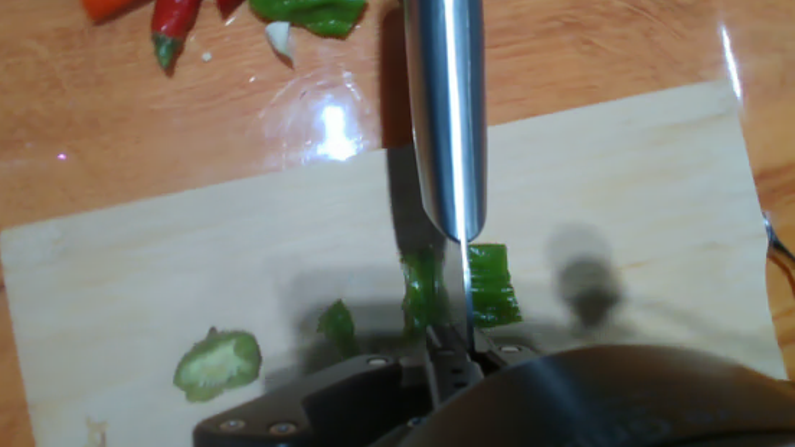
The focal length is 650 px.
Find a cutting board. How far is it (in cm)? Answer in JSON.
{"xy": [624, 193], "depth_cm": 29.3}
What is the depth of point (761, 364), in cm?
28.9
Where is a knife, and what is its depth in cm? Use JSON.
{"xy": [444, 38], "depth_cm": 18.6}
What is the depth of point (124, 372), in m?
0.281
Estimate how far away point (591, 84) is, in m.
0.313
